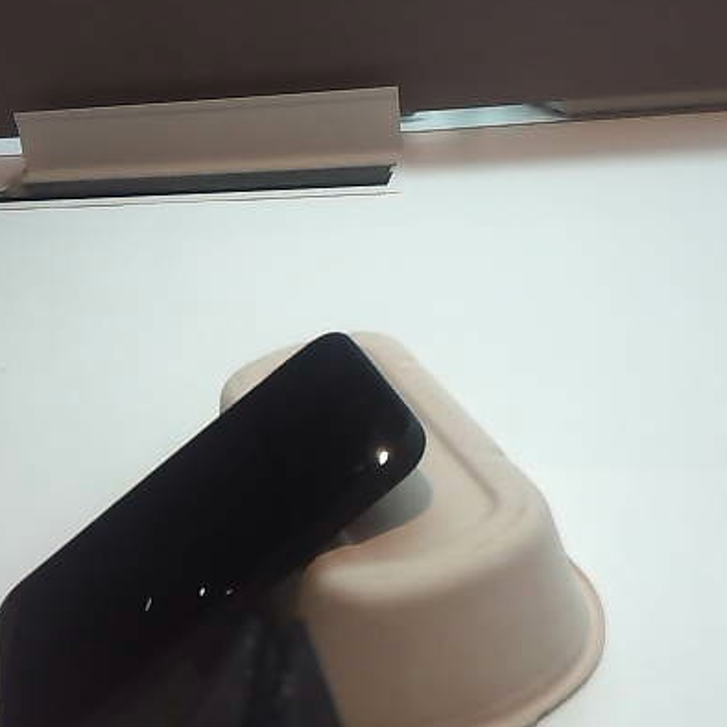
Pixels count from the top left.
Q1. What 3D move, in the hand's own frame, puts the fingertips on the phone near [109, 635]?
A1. 2.7 in to the left; 5.3 in down; 4.2 in forward.

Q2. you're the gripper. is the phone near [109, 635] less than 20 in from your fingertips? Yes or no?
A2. Yes.

